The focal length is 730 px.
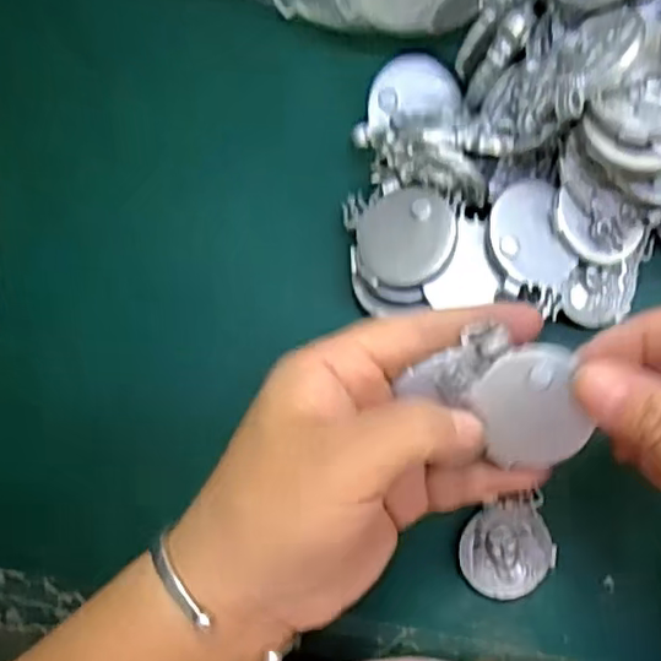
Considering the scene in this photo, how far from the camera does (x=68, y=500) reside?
327mm

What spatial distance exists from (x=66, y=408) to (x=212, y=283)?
0.277ft

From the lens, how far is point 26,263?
13.69 inches

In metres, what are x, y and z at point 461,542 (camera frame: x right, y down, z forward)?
(0.056, 0.091, 0.293)

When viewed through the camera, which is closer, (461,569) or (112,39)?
(461,569)

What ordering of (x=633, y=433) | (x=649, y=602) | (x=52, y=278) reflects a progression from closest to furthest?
1. (x=633, y=433)
2. (x=649, y=602)
3. (x=52, y=278)

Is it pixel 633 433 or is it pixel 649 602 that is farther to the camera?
pixel 649 602

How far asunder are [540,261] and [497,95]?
7.2cm

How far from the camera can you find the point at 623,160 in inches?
10.54

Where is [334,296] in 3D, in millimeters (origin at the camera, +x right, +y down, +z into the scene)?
(4, -10, 333)

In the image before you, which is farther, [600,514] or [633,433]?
[600,514]

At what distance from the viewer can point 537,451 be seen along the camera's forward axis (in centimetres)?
23.3

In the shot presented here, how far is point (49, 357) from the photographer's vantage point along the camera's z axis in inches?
13.42

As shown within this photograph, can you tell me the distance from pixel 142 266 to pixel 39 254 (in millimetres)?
43

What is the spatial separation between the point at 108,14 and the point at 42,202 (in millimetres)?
83

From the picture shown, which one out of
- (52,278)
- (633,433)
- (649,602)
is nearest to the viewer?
(633,433)

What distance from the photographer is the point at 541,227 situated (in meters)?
0.293

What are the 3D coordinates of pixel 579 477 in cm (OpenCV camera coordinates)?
(10.6, 6.3, 29.4)

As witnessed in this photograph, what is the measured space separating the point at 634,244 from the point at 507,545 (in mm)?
131

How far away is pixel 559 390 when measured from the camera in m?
0.223

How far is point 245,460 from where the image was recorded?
21.3 centimetres

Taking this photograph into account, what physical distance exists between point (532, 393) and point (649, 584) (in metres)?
0.132

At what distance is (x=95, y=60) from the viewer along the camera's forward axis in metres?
0.361
